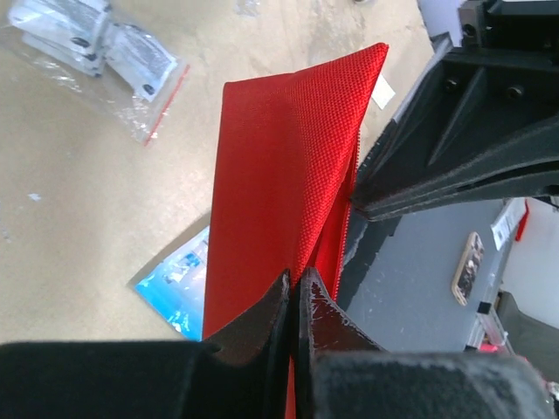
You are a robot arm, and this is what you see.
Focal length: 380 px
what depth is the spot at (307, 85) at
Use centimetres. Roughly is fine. 15 cm.
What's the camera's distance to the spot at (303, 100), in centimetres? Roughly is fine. 15 cm.
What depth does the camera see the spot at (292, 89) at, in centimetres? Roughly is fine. 15 cm.
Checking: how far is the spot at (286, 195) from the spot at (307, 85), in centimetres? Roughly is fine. 4 cm.
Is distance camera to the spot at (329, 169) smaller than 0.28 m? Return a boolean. True
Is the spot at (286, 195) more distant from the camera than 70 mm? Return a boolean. True
